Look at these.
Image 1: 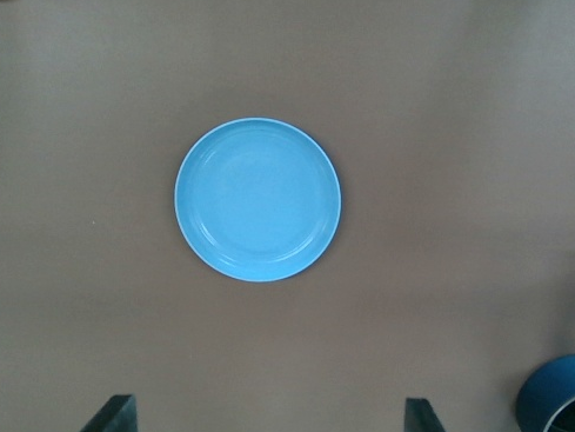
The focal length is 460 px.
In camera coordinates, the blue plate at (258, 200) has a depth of 57 cm.
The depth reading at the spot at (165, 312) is 61 cm.
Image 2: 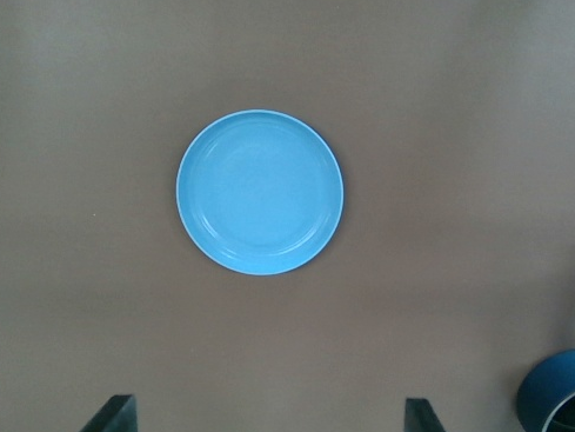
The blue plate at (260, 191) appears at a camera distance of 57 cm.
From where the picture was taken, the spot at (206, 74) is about 55 cm away.
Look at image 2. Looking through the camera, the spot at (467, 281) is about 59 cm away.
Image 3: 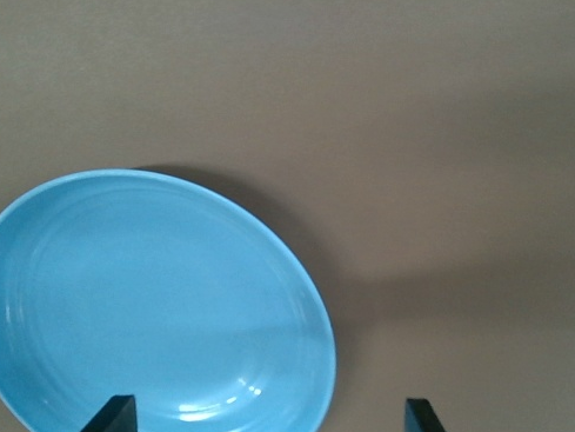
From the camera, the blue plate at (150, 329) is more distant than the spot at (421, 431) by 14 cm.
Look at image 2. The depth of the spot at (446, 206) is 57 cm.
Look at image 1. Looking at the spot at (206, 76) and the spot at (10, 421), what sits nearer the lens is the spot at (206, 76).
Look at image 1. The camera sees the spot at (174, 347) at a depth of 62 cm.
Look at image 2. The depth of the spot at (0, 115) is 56 cm.
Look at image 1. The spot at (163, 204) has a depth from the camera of 58 cm.
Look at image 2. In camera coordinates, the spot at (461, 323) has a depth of 60 cm.
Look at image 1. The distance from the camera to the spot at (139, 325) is 61 cm.
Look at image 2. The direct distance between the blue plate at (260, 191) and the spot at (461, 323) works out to 32 cm.
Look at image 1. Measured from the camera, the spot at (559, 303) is 59 cm away.
